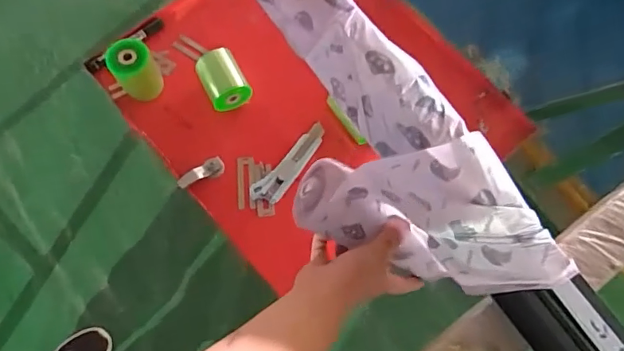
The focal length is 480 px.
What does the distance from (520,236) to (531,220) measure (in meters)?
0.02

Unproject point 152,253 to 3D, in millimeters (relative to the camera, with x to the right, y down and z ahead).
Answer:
(-461, 225, 1363)

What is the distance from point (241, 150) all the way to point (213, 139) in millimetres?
48

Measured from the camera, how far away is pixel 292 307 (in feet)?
1.50

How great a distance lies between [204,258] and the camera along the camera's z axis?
130.3 cm

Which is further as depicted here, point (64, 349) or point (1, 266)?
point (1, 266)

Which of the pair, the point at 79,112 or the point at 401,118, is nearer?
the point at 401,118

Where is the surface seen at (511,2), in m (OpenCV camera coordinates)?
(0.749, -0.651, 1.830)

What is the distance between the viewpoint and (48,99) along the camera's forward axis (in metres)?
1.45

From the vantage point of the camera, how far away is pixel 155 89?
75.7cm

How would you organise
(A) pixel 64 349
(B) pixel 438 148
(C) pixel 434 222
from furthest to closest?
(A) pixel 64 349, (C) pixel 434 222, (B) pixel 438 148

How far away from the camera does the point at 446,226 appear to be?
444 millimetres

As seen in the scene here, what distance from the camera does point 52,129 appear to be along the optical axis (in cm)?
143.0

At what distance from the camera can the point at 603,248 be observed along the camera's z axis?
497mm

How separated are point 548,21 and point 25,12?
6.468 feet

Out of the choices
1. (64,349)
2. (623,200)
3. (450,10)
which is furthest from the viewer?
(450,10)

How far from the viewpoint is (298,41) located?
1.588 ft

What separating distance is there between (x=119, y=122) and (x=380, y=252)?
118.4 centimetres

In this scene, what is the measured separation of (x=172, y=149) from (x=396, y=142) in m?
0.43

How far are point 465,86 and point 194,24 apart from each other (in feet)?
1.50

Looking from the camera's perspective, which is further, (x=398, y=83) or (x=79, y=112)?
(x=79, y=112)

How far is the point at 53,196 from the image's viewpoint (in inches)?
54.63

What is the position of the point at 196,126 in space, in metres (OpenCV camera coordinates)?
(-0.186, -0.079, 0.758)
